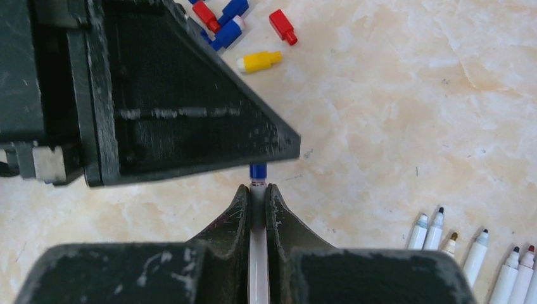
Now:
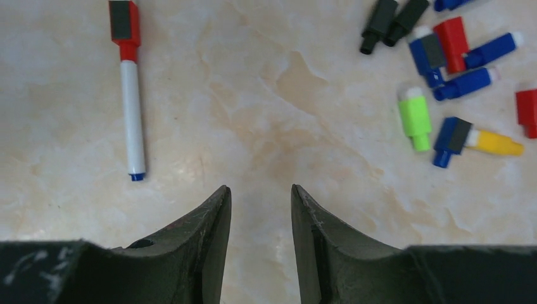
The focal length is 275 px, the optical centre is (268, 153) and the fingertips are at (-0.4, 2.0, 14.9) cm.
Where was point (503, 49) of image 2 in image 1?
[243, 6]
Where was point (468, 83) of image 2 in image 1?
[225, 36]
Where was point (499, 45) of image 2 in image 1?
[237, 5]
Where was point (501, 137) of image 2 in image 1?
[260, 53]
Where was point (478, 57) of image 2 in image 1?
[224, 17]
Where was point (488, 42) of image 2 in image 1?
[225, 6]
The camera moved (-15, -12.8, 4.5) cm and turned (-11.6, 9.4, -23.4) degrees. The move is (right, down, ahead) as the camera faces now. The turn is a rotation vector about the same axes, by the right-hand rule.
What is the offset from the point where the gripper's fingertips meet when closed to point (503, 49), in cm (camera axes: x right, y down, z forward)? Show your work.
Same point in image 1: (243, 6)
Lens distortion: small
With the camera's turn undone = (243, 6) rotated by (11.6, -9.4, 23.4) degrees = (274, -84)
Disparity in x = 274 − 503 = -229 px
Pixels from centre = 274 − 268 = 6 px
Depth = (focal length × move right − pixels from centre × move ahead) ÷ disparity = (275 × (-15) − 6 × 4.5) ÷ (-229) = (-4125 − 27) ÷ (-229) = -4152 ÷ (-229) = 18.1 cm
Right of the camera ≈ 15.7 cm
Down from the camera ≈ -7.0 cm
Offset = (right, down, depth) − fingertips = (15.7, -7.0, 18.1) − (-0.4, 2.0, 14.9) = (16.1, -9.0, 3.2) cm
Would the fingertips close on that exact spot? no
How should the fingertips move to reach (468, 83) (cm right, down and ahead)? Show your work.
Same point in image 1: (225, 36)
Lens distortion: small
With the camera's turn undone = (225, 36) rotated by (11.6, -9.4, 23.4) degrees = (241, -59)
Disparity in x = 241 − 468 = -227 px
Pixels from centre = 241 − 268 = -27 px
Depth = (focal length × move right − pixels from centre × move ahead) ÷ disparity = (275 × (-15) − (-27) × 4.5) ÷ (-227) = (-4125 − (-121.5)) ÷ (-227) = -4003.5 ÷ (-227) = 17.6 cm
Right of the camera ≈ 13.0 cm
Down from the camera ≈ -4.6 cm
Offset = (right, down, depth) − fingertips = (13.0, -4.6, 17.6) − (-0.4, 2.0, 14.9) = (13.4, -6.6, 2.7) cm
Would the fingertips close on that exact spot? no
